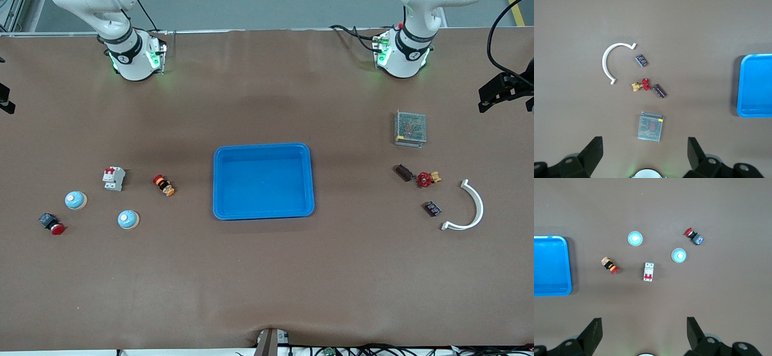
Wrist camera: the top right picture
### Need to know how much deeper the spot at (587, 34) is than the spot at (698, 144). (Unit: centimetres) Tell me briefly.
46.9 cm.

### Out of the spot at (553, 164) and the spot at (684, 90), which one is the farther away? Tell me briefly.
Probably the spot at (553, 164).

### I want to know how far the spot at (654, 147) is from the camera. (Unit: centimetres) Tell me briefly.
Close to 69.3 cm.

### For this image, determine the depth of the dark cylindrical capacitor at (659, 90). (Unit: centimetres) Tell me briefly.
61.7 cm, roughly.

### How far is the spot at (546, 59) from where the picture was taken, in centimetres? Tell me briefly.
62.9 cm.

